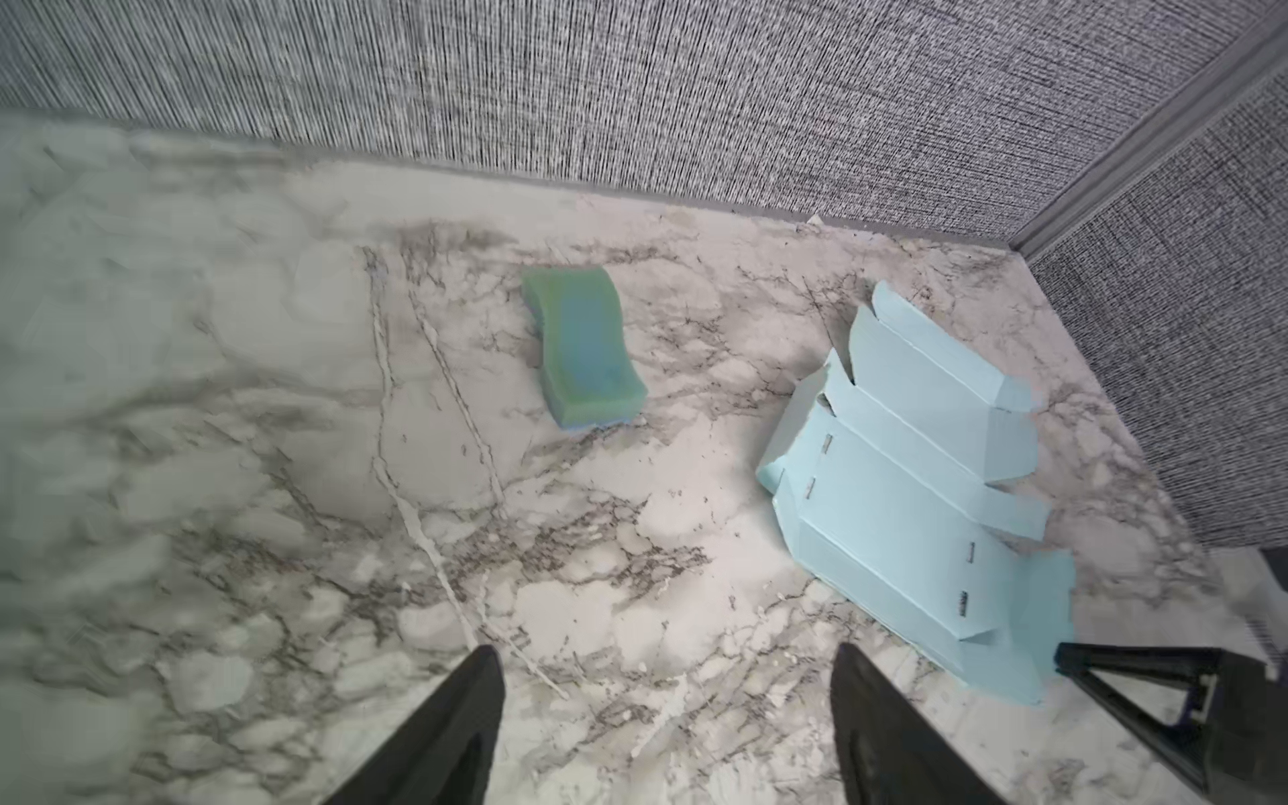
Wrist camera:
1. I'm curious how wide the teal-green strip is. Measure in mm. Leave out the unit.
59
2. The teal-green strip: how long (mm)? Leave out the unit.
113
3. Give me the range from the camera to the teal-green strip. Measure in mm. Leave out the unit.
306
